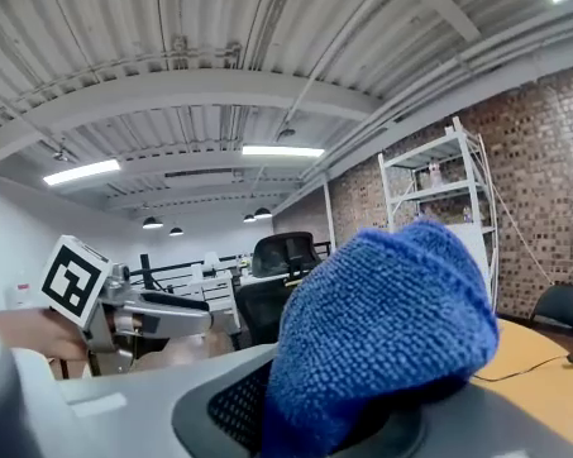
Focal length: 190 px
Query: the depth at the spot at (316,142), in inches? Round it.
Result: 134 inches
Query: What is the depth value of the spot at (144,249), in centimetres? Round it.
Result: 383 centimetres
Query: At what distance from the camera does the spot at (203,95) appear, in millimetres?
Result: 1579 millimetres
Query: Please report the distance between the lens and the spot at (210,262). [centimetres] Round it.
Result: 254 centimetres
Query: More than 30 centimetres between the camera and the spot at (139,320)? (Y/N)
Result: N
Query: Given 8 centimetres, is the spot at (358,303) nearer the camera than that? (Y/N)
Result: Y
